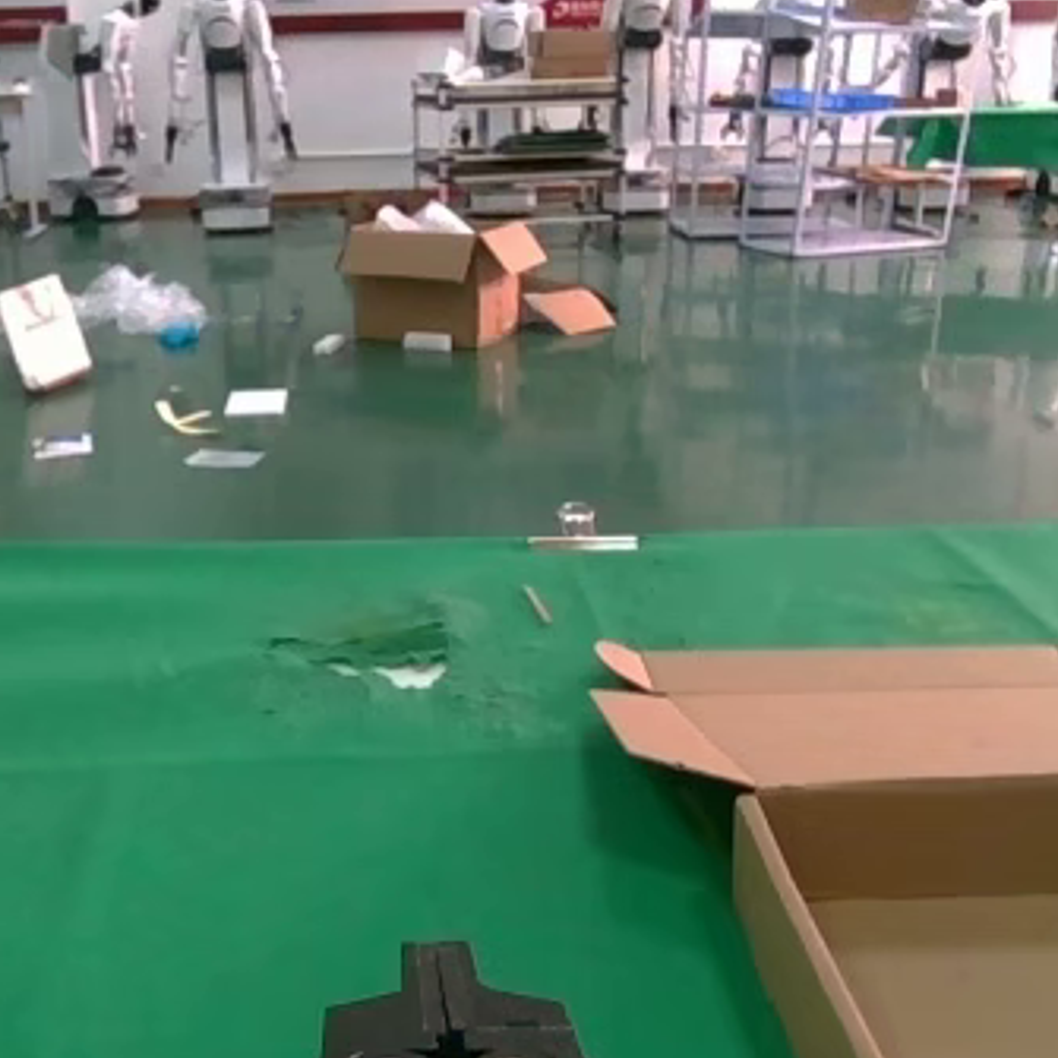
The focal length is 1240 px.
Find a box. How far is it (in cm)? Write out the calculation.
Location: (418, 282)
Edges: (352, 288), (519, 285)
Span in the image = √((519 − 352)² + (288 − 285)²) = 167 px
Actual span ≈ 55.0 cm
Depth = focal length × actual span ÷ span in the image = 1240 × 55.0 ÷ 167 = 408.4 cm
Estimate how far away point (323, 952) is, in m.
0.448
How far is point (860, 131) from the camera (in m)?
5.340
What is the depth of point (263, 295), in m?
4.725
